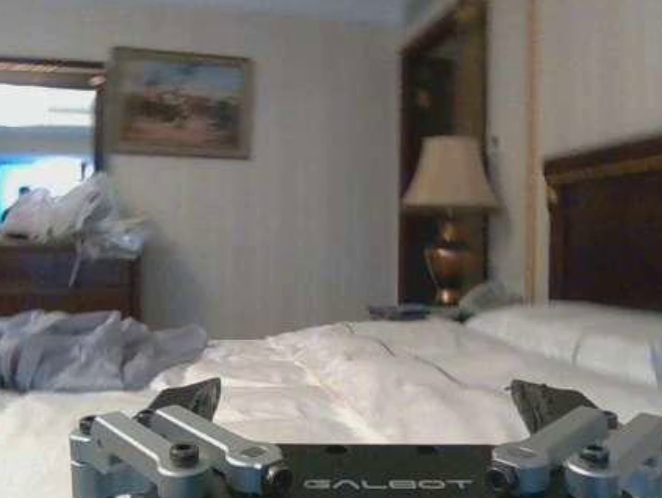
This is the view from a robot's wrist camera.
[request] Along the viewing direction, how far away is point x=561, y=90 in cm? Round it. Don't use digits.
[reply] Two hundred sixteen centimetres.
[request] Is point x=298, y=368 or point x=557, y=27 the nearer one?
[reply] Point x=298, y=368.
[request] How far away does point x=417, y=36 sit from the point where this was shot in cm? Round it. Don't use digits.
[reply] Three hundred fifty-one centimetres.
[request] Point x=33, y=162 closer than 760 centimetres to the lens?
[reply] Yes.
[request] What's the z-distance of point x=127, y=293 from the camera in cm? Round it. Don't use digits.
[reply] Two hundred ninety-nine centimetres.
